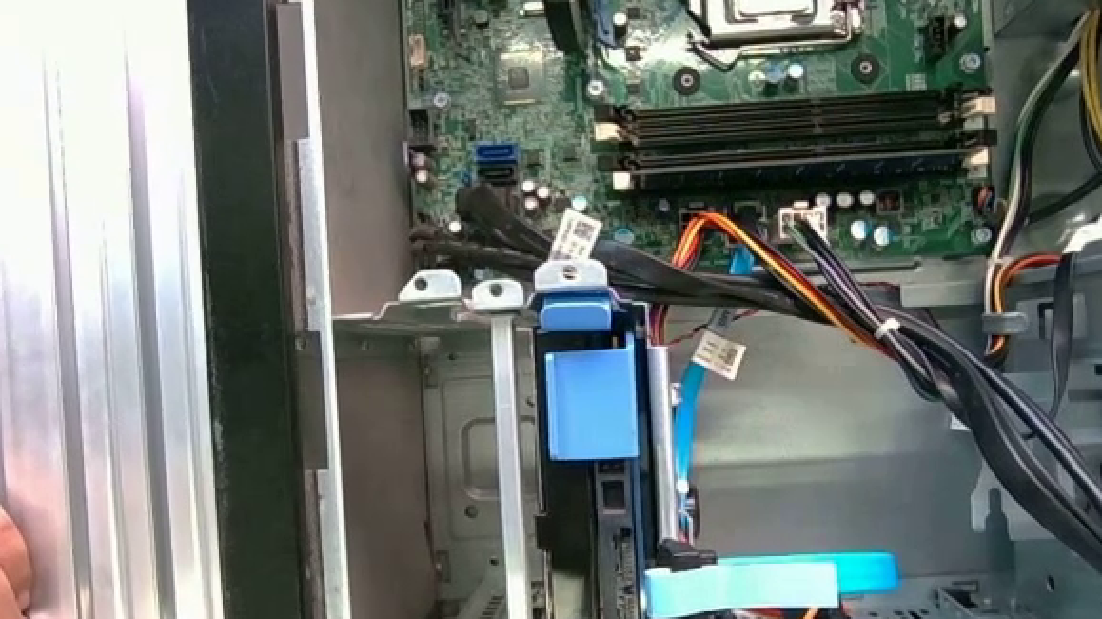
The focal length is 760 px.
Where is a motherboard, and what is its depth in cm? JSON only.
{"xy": [632, 59], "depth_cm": 31.9}
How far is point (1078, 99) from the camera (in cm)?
31.5
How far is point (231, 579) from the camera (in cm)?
16.8
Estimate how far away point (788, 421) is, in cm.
33.7
